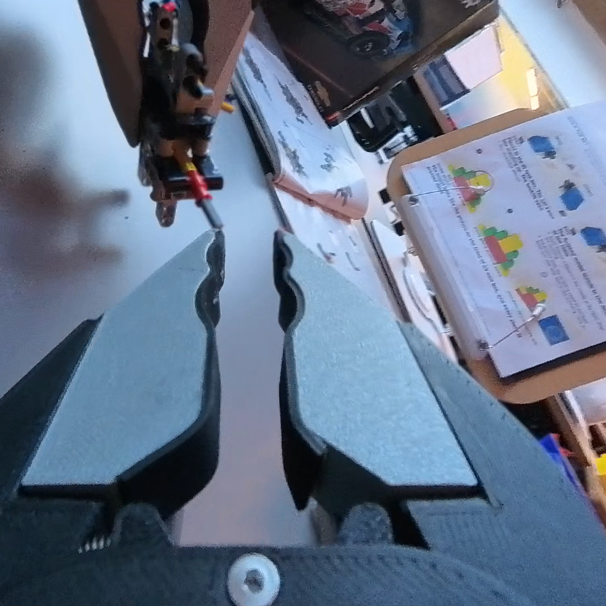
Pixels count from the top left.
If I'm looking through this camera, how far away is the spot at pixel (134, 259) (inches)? Roughly 8.4 in from the viewpoint.
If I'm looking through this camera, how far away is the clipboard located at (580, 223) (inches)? Roughly 22.8 in from the viewpoint.
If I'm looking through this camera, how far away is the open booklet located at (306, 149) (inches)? Roughly 19.4 in from the viewpoint.
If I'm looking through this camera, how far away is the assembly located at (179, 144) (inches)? Roughly 6.8 in from the viewpoint.
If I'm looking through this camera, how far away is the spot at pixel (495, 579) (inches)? Roughly 2.3 in from the viewpoint.
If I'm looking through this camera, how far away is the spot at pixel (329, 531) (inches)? Roughly 10.4 in from the viewpoint.
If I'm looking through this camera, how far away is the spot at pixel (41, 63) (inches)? That's 8.2 in.
